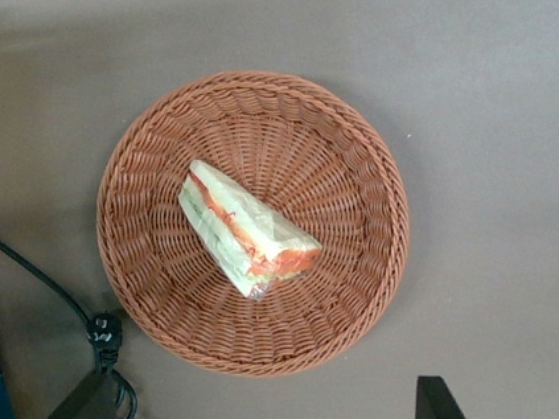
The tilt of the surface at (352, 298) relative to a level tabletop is 59 degrees.
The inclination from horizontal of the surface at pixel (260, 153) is 4 degrees.
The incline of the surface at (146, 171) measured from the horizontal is 57 degrees.
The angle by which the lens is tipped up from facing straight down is 12 degrees.
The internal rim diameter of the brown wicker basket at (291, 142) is 11in.
